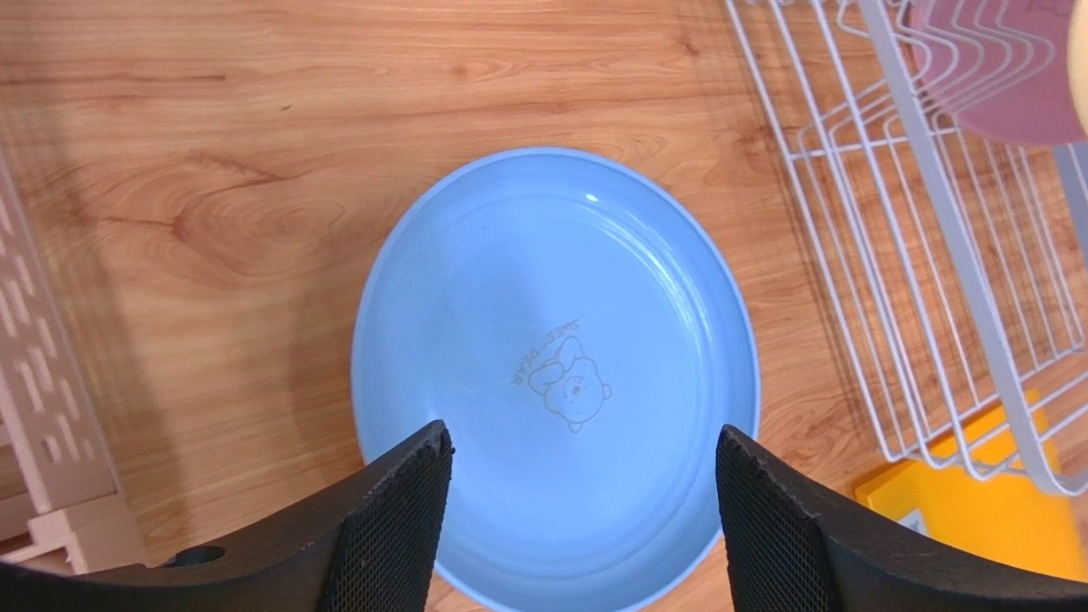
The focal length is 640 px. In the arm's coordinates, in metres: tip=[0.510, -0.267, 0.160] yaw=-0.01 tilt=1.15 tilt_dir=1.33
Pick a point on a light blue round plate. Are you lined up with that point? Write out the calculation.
Light blue round plate: at (551, 331)
Where the gripper would land, going straight down: (428, 465)
Offset right in the picture ≈ 0.049 m
Offset up in the picture ≈ 0.061 m
Picture right, in the arm's axes = (cos(yaw), sin(yaw)) = (cos(-0.01), sin(-0.01)) = (1.000, -0.010)
Picture up, in the arm's axes = (-sin(yaw), cos(yaw)) = (0.010, 1.000)
Move = offset right * picture right + offset up * picture up = 0.049 * (1.000, -0.010) + 0.061 * (0.010, 1.000) = (0.050, 0.061) m
Target = tip + move = (0.510, -0.267) + (0.050, 0.061) = (0.560, -0.206) m
Length of the move = sqrt(0.050^2 + 0.061^2) = 0.079 m
Lined up (within 0.02 m)? 0.079 >= 0.02, so no
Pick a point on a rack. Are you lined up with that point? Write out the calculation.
Rack: at (978, 285)
Where the gripper would land, going straight down: (428, 465)
Offset right in the picture ≈ 0.223 m
Offset up in the picture ≈ 0.084 m
Picture right, in the arm's axes = (cos(yaw), sin(yaw)) = (cos(-0.01), sin(-0.01)) = (1.000, -0.010)
Picture up, in the arm's axes = (-sin(yaw), cos(yaw)) = (0.010, 1.000)
Move = offset right * picture right + offset up * picture up = 0.223 * (1.000, -0.010) + 0.084 * (0.010, 1.000) = (0.224, 0.082) m
Target = tip + move = (0.510, -0.267) + (0.224, 0.082) = (0.734, -0.185) m
Length of the move = sqrt(0.224^2 + 0.082^2) = 0.239 m
Lined up (within 0.02 m)? 0.239 >= 0.02, so no
